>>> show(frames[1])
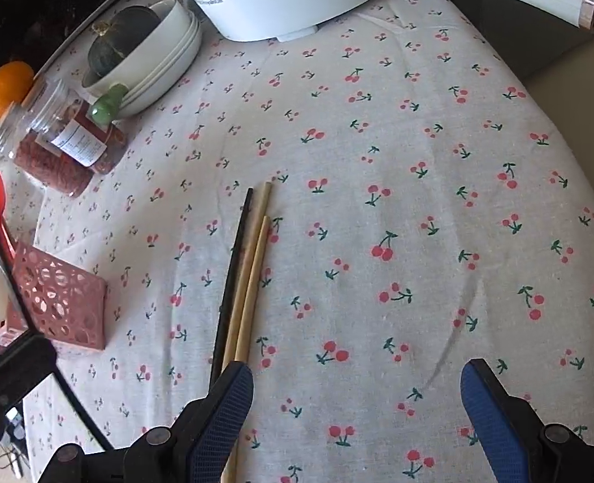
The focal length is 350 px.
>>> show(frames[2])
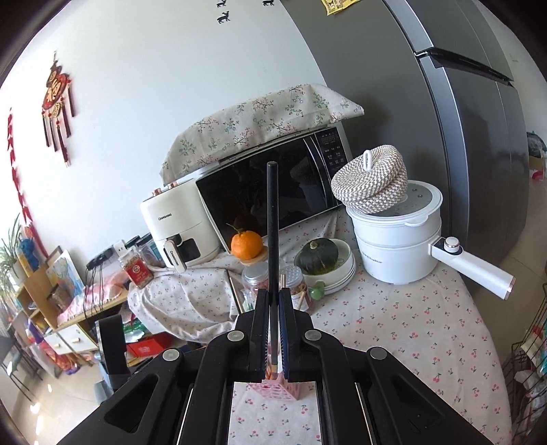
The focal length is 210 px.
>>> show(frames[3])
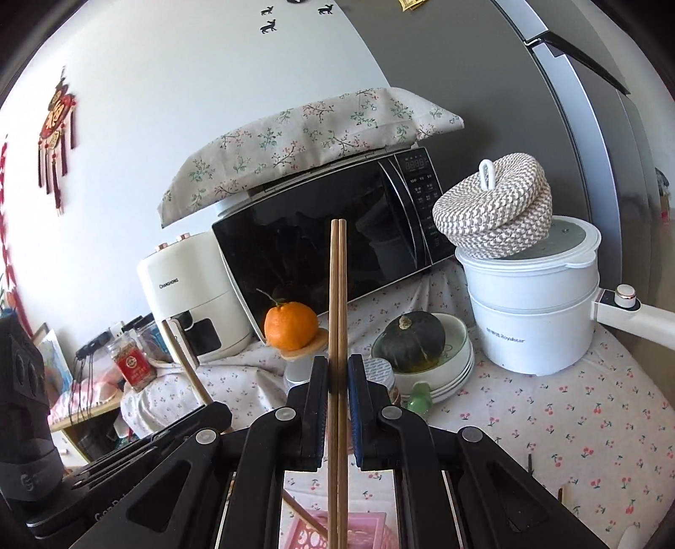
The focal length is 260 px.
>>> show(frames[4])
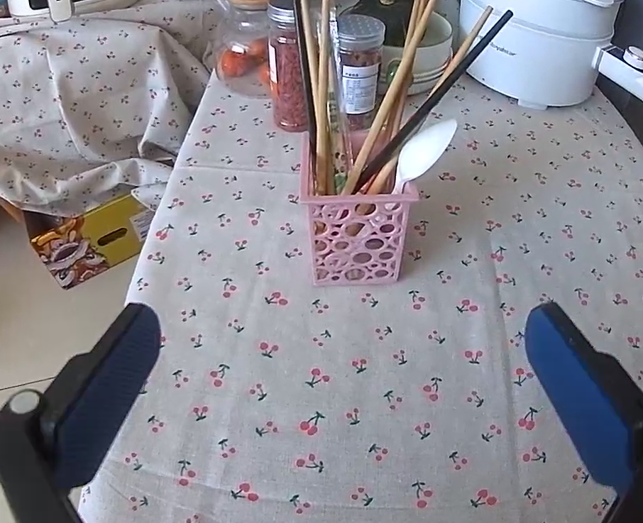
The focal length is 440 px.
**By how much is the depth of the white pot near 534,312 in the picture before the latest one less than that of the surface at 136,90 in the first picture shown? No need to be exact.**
85 millimetres

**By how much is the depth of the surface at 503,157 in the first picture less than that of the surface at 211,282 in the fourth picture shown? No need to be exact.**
174 millimetres

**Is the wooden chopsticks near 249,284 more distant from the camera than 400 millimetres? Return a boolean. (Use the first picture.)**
false

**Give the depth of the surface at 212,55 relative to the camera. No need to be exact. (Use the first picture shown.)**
365 millimetres

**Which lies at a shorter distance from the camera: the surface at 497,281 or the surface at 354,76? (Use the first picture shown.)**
the surface at 497,281

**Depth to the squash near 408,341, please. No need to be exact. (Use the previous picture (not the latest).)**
346 millimetres

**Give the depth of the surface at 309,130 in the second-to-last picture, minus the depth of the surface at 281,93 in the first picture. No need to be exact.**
104 millimetres

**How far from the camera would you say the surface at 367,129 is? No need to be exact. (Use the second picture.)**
647 millimetres

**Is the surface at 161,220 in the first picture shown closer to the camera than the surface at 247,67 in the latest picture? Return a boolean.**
true

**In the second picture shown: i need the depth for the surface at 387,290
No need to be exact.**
435 millimetres

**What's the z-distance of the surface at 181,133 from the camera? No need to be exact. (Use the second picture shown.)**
479 millimetres

